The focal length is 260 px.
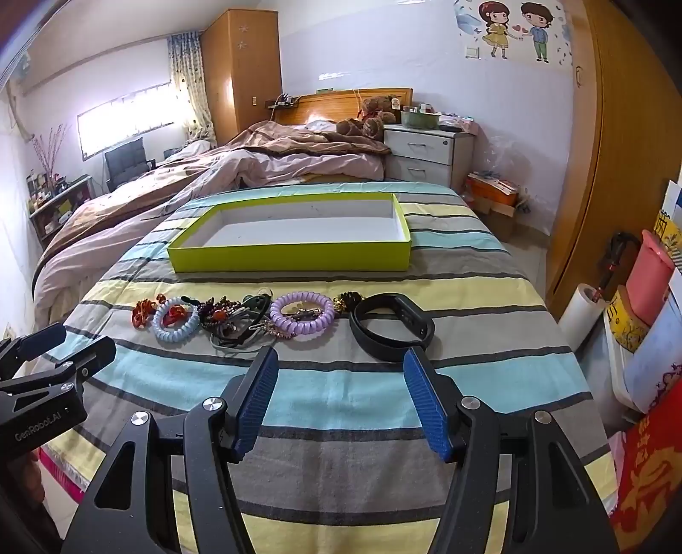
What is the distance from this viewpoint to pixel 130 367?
16.8cm

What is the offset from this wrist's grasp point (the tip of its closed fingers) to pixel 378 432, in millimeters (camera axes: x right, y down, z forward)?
(22, 48, 5)

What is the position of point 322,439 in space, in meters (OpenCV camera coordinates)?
(-0.010, 0.088, 0.132)

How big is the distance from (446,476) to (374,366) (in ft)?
0.29

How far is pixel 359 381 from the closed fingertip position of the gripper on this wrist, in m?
0.04

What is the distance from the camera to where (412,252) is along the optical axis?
0.29 m

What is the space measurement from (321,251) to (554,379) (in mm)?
236

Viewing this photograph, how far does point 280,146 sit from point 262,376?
124.2 centimetres

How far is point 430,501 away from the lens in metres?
0.10

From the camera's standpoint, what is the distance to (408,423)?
0.449ft

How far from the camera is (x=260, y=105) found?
6.671 feet

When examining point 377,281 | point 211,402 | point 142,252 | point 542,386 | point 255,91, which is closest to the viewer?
point 211,402

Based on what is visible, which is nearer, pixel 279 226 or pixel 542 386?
pixel 542 386

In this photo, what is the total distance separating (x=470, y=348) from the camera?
0.583 ft

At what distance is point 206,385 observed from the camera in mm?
162

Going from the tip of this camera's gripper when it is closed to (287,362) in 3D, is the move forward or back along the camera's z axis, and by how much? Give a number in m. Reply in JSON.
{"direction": "forward", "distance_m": 0.050}

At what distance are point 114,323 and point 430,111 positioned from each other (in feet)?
6.14

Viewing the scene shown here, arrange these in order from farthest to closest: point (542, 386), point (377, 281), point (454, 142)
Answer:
point (454, 142)
point (377, 281)
point (542, 386)

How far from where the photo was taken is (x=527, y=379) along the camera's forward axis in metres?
0.15

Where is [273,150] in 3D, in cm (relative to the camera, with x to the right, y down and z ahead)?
(-29.0, -60.2, 103.0)

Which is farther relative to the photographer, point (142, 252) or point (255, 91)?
point (255, 91)

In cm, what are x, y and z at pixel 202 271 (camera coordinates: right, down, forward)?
(-16.0, -1.7, 27.8)

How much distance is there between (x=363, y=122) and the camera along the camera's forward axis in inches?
53.44

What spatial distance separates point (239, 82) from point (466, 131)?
79.94 inches

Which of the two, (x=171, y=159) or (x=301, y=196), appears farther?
(x=171, y=159)

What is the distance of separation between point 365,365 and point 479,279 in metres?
0.15

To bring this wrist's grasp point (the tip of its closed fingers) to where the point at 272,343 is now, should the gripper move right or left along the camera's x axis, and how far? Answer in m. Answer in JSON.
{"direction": "left", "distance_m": 0.052}
